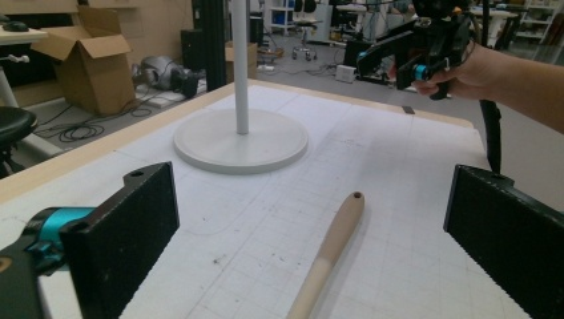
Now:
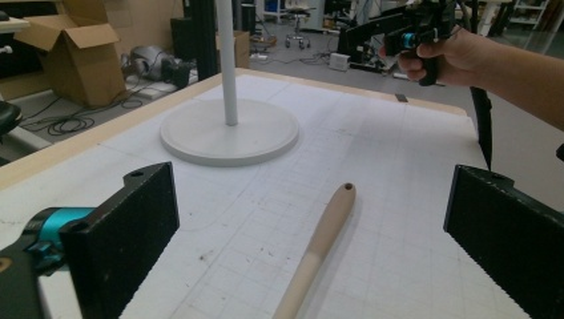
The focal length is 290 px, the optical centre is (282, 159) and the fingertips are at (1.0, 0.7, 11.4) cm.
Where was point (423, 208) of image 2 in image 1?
[431, 217]
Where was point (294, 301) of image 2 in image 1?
[305, 304]
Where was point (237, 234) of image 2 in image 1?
[249, 239]
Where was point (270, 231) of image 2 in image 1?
[281, 237]
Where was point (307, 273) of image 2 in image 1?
[318, 279]
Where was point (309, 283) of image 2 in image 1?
[320, 288]
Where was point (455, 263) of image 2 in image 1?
[463, 272]
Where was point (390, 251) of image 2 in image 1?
[398, 259]
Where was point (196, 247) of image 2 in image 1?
[209, 251]
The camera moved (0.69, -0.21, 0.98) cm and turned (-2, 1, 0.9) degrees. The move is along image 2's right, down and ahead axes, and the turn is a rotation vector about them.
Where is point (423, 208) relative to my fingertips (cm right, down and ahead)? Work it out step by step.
In image 1: (431, 217)
Lens distortion: small
Corrected for the turn = (431, 217) rotated by (2, -1, -0.9) degrees = (425, 204)
Shift in y = 204 - 208 = -4 px, too small to triangulate
Estimated depth ~ 32.0 cm
Right of the camera = (x - centre x) * depth / focal length = (423 - 282) * 32.0 / 290 = 15.6 cm
Down from the camera = (y - centre y) * depth / focal length = (208 - 159) * 32.0 / 290 = 5.4 cm
From the fingertips = (right, down, depth) - fingertips = (15.6, 5.4, 32.0) - (1.0, 0.7, 11.4) = (14.6, 4.7, 20.6) cm
Between the fingers? no
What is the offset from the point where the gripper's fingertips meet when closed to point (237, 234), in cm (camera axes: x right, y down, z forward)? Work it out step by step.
In image 1: (249, 239)
Lens distortion: small
Corrected for the turn = (249, 239) rotated by (2, -1, -0.9) degrees = (245, 229)
Shift in x = 245 - 237 = 8 px, too small to triangulate
Estimated depth ~ 27.4 cm
Right of the camera = (x - centre x) * depth / focal length = (237 - 282) * 27.4 / 290 = -4.3 cm
Down from the camera = (y - centre y) * depth / focal length = (234 - 159) * 27.4 / 290 = 7.1 cm
From the fingertips = (right, down, depth) - fingertips = (-4.3, 7.1, 27.4) - (1.0, 0.7, 11.4) = (-5.3, 6.4, 16.0) cm
Between the fingers? no
